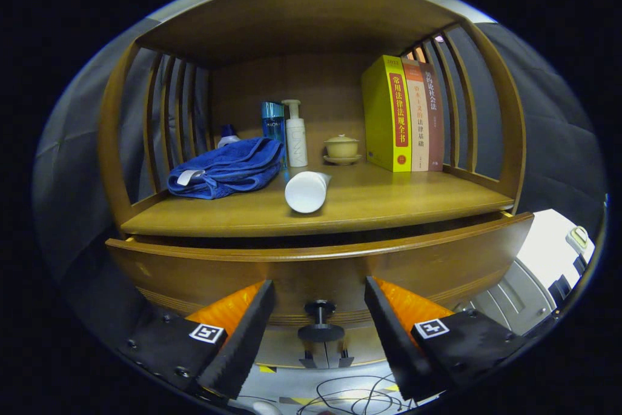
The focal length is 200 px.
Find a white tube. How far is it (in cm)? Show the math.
Location: (305, 191)
Edges: (285, 187), (326, 196)
Apparent size = √((326 - 285)² + (196 - 187)²) = 42 px
True size ≈ 4.0 cm
Depth = focal length · true size / apparent size = 200 · 4.0 / 42 = 19.0 cm
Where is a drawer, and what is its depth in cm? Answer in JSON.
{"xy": [229, 269], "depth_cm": 13.6}
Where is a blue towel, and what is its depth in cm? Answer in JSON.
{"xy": [229, 167], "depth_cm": 27.7}
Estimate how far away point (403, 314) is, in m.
0.086
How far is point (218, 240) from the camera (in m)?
0.187
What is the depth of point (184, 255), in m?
0.133
